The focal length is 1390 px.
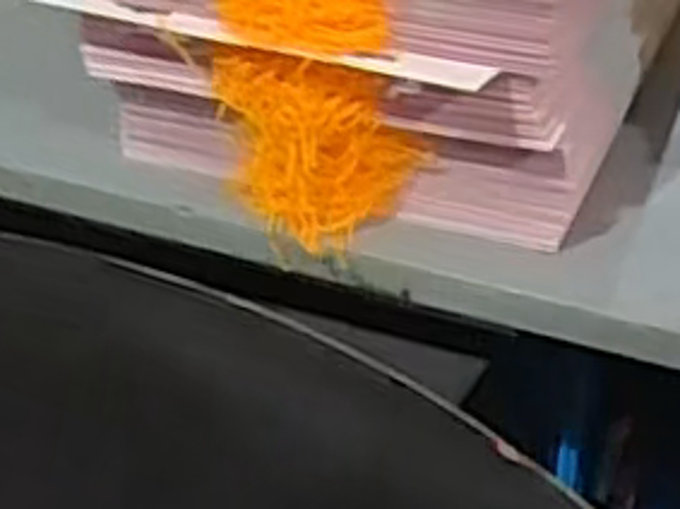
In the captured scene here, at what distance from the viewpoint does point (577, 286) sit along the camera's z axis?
2.055ft

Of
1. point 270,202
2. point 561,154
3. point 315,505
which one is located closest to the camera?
point 315,505

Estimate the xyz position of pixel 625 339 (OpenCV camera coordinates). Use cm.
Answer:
(12.9, 3.9, 62.0)

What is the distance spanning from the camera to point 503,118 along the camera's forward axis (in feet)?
1.985

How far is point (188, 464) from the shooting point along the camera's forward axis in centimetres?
57.6

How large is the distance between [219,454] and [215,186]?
0.601ft

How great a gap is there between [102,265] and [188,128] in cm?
8.2

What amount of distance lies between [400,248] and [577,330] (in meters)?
0.093

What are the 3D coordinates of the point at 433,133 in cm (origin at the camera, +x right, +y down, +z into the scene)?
(4.2, -5.5, 62.7)

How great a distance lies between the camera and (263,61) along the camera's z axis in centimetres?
63.0

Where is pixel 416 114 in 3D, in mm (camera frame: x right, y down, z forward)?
(34, -63, 622)

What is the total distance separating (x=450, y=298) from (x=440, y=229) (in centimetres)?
3.5

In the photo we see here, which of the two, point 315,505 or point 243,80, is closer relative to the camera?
point 315,505

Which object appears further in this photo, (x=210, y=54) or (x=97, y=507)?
(x=210, y=54)

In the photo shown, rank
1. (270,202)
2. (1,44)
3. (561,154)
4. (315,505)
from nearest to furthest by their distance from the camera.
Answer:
1. (315,505)
2. (561,154)
3. (270,202)
4. (1,44)

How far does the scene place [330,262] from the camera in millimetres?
677

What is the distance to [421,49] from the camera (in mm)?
597

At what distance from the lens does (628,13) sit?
712mm

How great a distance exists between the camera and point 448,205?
2.170 feet

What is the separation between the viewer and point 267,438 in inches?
23.08

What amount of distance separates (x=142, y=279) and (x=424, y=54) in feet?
0.597

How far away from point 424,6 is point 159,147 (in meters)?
0.191
